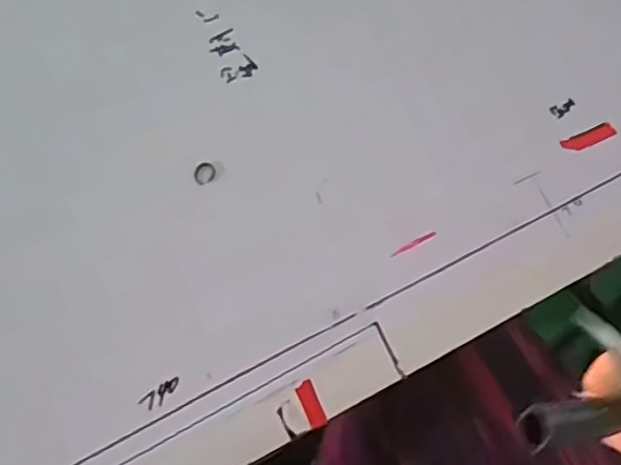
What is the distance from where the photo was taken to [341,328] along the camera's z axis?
1.241 feet

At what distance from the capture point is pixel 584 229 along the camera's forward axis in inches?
14.62

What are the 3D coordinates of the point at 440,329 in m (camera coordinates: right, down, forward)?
(0.079, 0.058, 0.375)

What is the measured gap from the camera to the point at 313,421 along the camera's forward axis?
14.38 inches

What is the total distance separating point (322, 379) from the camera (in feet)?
1.215

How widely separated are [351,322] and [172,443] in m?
0.117

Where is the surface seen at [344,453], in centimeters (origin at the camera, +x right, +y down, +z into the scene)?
(2.9, 16.3, 48.9)

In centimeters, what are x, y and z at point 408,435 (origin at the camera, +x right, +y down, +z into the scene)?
(6.9, 13.6, 43.7)

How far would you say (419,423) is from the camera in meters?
0.433

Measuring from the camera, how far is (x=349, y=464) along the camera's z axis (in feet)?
1.587

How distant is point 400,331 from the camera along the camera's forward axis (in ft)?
1.219

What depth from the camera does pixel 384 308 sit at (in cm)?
37.4

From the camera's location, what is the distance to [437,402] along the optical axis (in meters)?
0.427
